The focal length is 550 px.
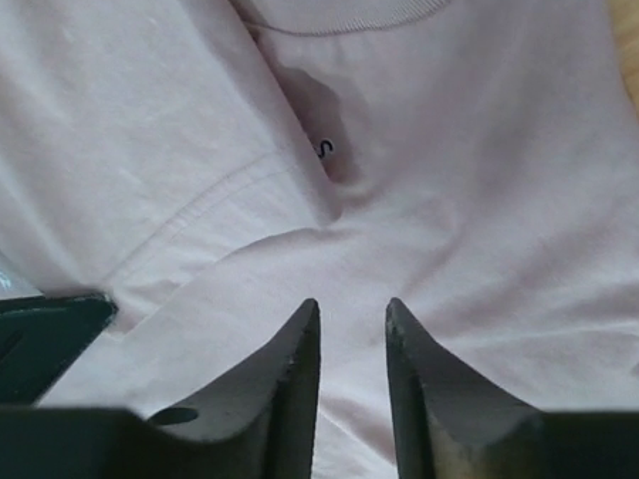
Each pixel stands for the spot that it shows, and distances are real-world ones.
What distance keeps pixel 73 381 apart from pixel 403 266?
31.2cm

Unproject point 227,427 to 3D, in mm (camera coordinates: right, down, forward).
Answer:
(-11, 23, 69)

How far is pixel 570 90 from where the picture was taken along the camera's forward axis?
0.131 meters

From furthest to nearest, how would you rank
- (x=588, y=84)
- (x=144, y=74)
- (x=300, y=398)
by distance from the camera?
(x=144, y=74)
(x=588, y=84)
(x=300, y=398)

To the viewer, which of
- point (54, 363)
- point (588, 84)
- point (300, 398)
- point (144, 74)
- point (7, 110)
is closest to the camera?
point (300, 398)

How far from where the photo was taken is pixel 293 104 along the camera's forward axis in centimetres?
16.9

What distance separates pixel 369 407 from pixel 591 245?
14.9cm

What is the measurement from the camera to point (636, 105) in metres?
0.128

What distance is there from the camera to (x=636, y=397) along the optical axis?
19.1 cm

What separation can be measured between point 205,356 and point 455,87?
0.211 m

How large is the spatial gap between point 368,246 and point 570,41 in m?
0.096

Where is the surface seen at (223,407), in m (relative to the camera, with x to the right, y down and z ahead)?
(-0.014, 0.024, 0.080)

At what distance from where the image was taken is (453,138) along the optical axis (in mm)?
154

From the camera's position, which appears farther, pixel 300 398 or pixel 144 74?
pixel 144 74

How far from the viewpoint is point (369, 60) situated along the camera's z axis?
14.9 cm

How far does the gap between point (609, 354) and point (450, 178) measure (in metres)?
0.087

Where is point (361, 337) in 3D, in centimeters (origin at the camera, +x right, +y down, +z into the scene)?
(1.8, 4.2, 23.3)

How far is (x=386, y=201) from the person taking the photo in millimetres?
179

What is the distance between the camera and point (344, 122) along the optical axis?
0.544 feet

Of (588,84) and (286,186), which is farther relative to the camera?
(286,186)

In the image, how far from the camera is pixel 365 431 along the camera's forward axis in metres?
0.288

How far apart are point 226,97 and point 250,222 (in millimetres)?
50
